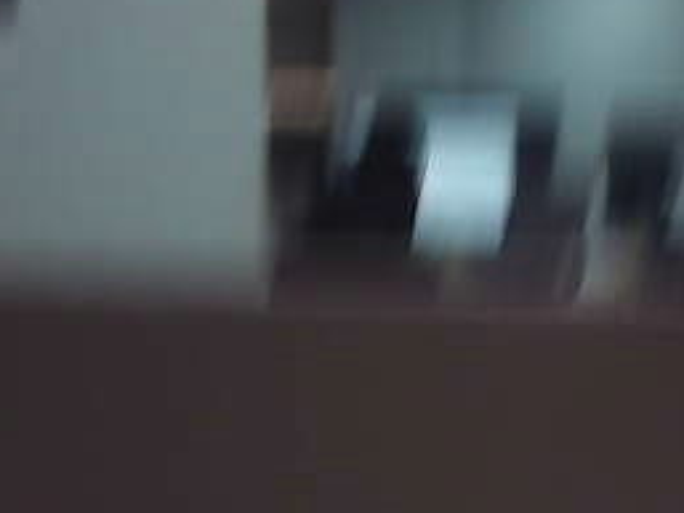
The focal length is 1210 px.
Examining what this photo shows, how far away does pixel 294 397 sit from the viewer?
2.862ft

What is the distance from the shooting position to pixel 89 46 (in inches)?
92.78

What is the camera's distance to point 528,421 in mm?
849

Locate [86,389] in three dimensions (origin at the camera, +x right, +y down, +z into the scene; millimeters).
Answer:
(-177, 94, 895)

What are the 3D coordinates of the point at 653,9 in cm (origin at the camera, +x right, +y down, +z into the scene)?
(107.9, -86.9, 413.4)

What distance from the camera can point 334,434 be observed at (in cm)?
87.3

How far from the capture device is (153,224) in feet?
7.885

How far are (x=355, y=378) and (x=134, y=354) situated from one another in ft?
0.507

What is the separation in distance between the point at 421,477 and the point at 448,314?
4.80 inches

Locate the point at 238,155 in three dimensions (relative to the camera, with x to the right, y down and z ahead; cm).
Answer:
(-19.3, -19.1, 236.4)

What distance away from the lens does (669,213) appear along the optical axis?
3221 millimetres

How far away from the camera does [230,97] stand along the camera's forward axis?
234.4 cm

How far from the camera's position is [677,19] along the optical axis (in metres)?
4.107

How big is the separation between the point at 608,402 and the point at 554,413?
0.039m

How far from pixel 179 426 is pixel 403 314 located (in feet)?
0.590

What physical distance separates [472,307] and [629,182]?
2652mm

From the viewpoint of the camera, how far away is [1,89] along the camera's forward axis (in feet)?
7.822
